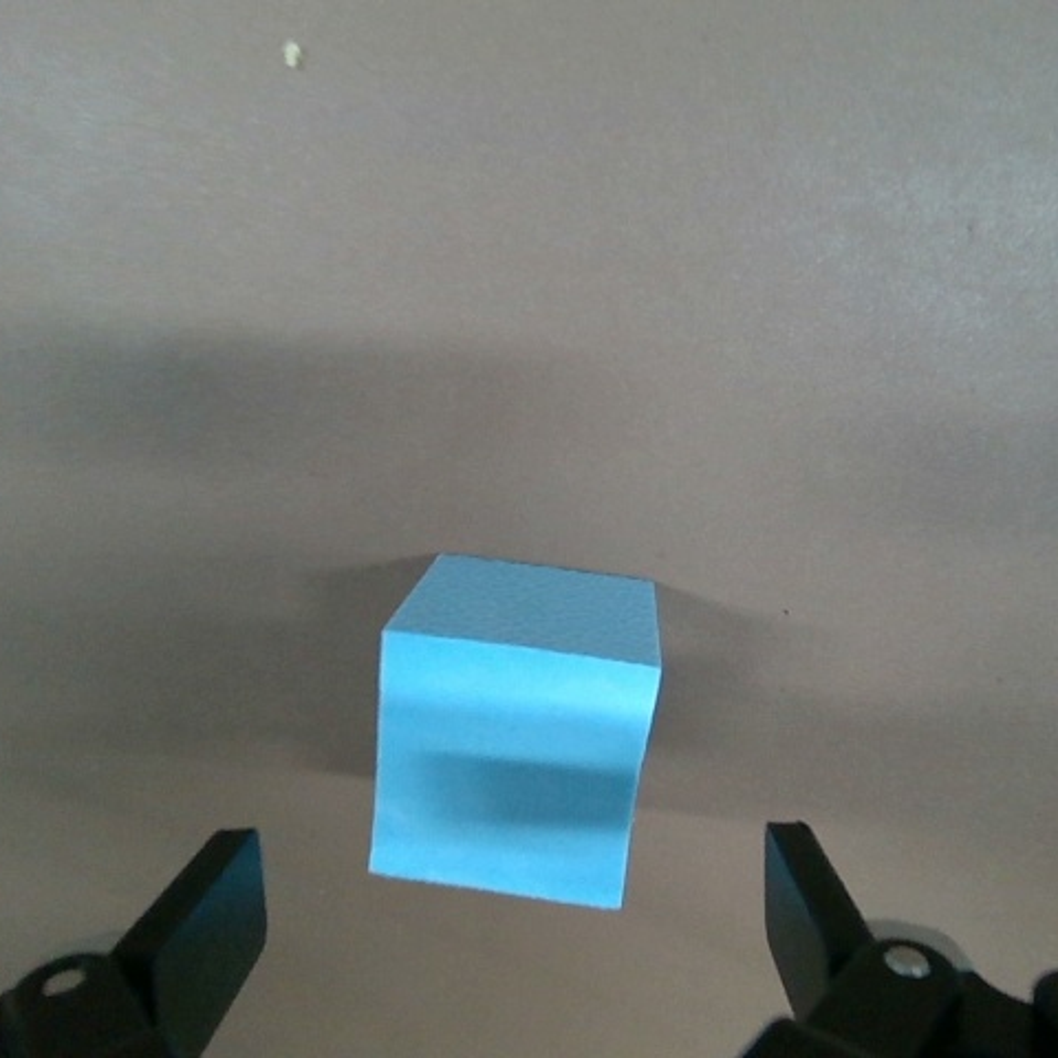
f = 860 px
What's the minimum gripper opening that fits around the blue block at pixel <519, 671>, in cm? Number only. 5.5
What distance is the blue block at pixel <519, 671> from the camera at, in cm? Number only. 17.2
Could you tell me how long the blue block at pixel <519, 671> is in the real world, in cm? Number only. 7.7
